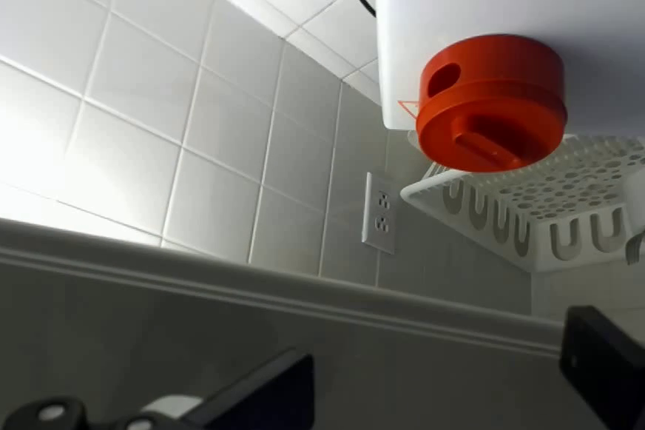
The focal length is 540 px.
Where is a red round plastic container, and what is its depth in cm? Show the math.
Position in the image: (490, 102)
Edges: (417, 103), (564, 103)
Size in the image = 564 - 417 = 147 px
True size: about 11.2 cm
Distance from the camera = focal length * true size / size in the image = 540 * 11.2 / 147 = 41.1 cm
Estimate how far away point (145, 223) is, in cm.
56.6
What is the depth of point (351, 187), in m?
0.774
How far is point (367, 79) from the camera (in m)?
0.798
